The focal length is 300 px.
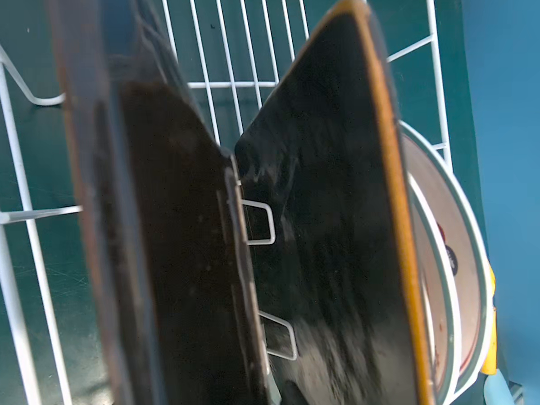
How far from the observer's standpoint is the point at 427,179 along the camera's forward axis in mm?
179

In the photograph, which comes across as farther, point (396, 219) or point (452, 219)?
point (452, 219)

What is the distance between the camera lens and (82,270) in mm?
206

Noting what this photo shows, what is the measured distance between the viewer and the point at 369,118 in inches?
3.12

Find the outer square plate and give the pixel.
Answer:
(93, 111)

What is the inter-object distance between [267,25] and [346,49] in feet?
0.89

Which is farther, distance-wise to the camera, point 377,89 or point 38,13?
point 38,13

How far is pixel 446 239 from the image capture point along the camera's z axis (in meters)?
0.17

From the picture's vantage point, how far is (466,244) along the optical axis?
164 millimetres

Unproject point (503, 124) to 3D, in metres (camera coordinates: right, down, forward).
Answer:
(0.380, -0.118, 0.593)

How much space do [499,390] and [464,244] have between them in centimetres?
56.1

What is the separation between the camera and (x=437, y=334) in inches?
5.71

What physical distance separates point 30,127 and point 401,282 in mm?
240

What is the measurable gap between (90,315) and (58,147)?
0.12 meters

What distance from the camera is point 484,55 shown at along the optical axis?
0.59 metres

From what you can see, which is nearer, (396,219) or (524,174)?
(396,219)

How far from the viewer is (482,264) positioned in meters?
0.16

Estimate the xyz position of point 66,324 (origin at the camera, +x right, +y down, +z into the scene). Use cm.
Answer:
(-15.0, 8.4, 19.6)
